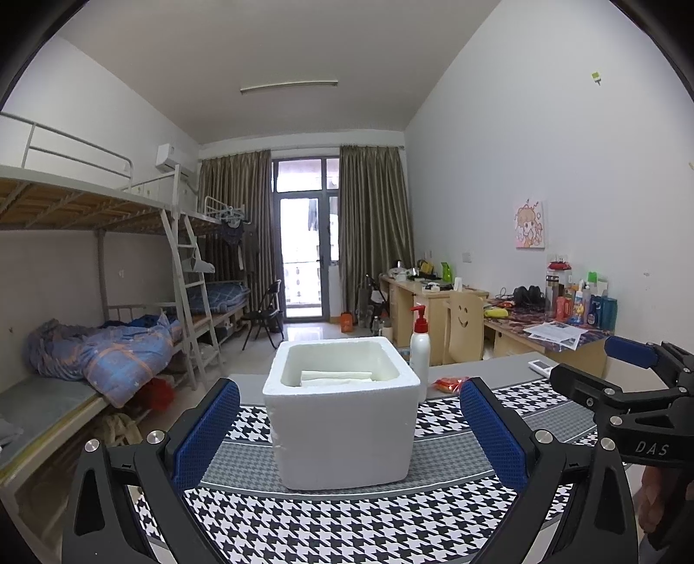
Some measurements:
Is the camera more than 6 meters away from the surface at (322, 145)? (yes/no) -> No
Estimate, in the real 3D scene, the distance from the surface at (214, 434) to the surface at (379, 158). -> Best guess: 4.36 meters.
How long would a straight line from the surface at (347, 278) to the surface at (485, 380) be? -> ~3.44 meters
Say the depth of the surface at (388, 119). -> About 3.34 meters from the camera.
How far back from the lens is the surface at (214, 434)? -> 0.08 meters, roughly.
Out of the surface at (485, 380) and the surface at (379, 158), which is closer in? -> The surface at (485, 380) is closer to the camera.
